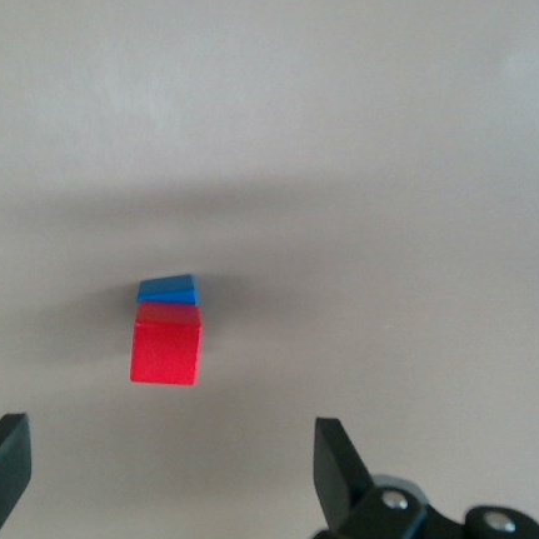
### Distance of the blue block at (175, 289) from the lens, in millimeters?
About 408 millimetres

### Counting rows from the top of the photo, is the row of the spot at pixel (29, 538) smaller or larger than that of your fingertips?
Larger

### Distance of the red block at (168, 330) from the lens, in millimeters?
About 352 millimetres

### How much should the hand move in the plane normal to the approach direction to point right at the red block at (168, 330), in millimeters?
Left by 17 millimetres, down by 20 millimetres

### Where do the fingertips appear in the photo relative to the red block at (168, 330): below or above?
Below

